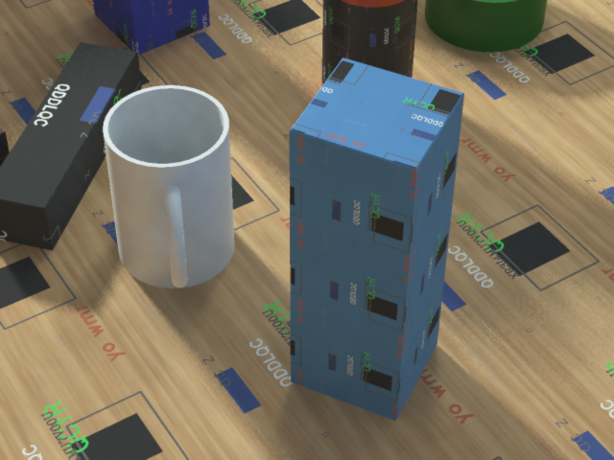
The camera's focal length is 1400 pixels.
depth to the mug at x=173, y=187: 33.9 in.
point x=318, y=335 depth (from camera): 32.6 in.
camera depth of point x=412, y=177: 27.9 in.
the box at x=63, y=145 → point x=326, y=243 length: 10.8 in.
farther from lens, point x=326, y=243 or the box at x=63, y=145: The box at x=63, y=145.
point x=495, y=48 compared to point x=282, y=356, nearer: Point x=282, y=356.
